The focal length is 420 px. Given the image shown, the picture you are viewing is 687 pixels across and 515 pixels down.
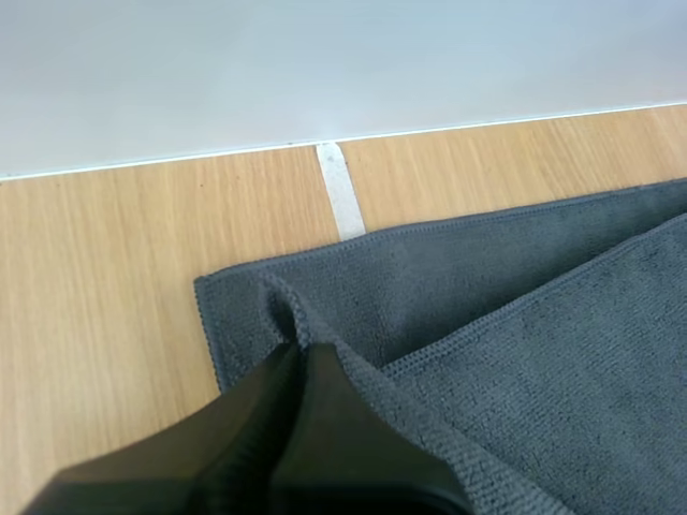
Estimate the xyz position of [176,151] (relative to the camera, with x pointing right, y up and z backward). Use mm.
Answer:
(-67, 40, -160)

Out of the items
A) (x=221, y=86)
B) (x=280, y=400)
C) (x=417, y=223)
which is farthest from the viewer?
(x=417, y=223)

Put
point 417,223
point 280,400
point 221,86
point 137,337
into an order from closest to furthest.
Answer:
point 280,400 → point 221,86 → point 137,337 → point 417,223

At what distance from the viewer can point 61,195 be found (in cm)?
15.2

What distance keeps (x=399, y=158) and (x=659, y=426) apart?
17.1 centimetres

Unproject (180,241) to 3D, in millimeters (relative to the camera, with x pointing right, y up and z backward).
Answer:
(-65, 5, -160)

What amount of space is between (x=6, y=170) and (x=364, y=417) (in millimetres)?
152

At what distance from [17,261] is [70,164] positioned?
3.8cm

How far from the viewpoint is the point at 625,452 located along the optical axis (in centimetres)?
18.0

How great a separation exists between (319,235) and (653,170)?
0.20m

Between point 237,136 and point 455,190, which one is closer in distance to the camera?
point 237,136

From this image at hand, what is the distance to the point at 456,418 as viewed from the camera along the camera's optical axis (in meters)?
0.16

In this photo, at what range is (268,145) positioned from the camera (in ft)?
0.58

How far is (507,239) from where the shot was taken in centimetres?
19.6

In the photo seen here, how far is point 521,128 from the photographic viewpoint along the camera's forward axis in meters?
0.21

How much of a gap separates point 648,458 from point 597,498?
0.110 ft

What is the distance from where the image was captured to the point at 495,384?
172 mm

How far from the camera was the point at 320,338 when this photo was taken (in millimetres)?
123

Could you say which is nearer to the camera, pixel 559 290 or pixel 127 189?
pixel 127 189

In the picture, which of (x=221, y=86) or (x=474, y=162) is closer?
(x=221, y=86)

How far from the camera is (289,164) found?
178 millimetres

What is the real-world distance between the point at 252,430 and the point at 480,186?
0.17 m

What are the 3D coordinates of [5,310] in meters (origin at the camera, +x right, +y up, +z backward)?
(-0.117, -0.019, -0.140)
